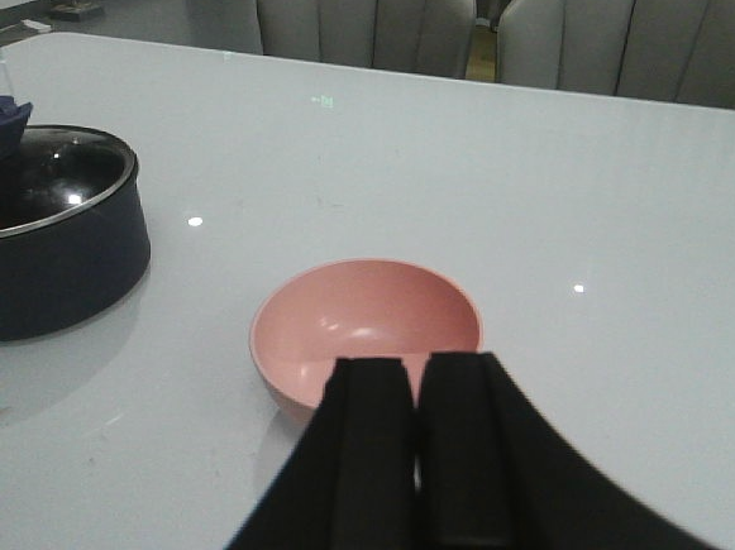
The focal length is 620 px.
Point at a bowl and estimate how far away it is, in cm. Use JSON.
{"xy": [356, 309], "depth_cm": 41.1}
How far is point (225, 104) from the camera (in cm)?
79.8
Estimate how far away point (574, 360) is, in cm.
41.9
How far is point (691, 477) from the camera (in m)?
0.34
